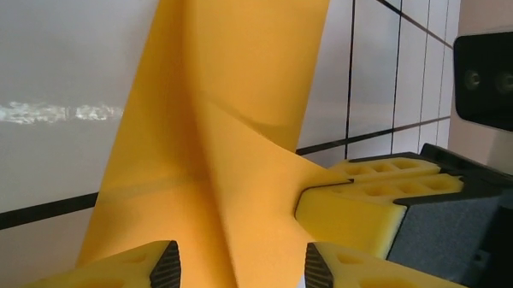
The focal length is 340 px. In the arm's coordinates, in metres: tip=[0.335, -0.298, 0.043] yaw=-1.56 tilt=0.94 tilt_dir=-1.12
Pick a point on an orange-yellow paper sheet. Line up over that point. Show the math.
Orange-yellow paper sheet: at (206, 173)
Going straight down, the gripper lands at: (167, 228)
Offset right in the image: about 0.017 m
Offset up in the image: about 0.016 m
Image right, in the arm's axes = (cos(yaw), sin(yaw)) = (cos(-1.56), sin(-1.56)) = (0.011, -1.000)
Image up, in the arm's axes = (-sin(yaw), cos(yaw)) = (1.000, 0.011)
Move = offset right * image right + offset up * image up = 0.017 * (0.011, -1.000) + 0.016 * (1.000, 0.011) = (0.016, -0.017) m
Target = tip + move = (0.335, -0.298) + (0.016, -0.017) = (0.351, -0.315) m
Distance to move = sqrt(0.016^2 + (-0.017)^2) = 0.023 m
Lined up to begin with (within 0.02 m)? 0.023 >= 0.02, so no
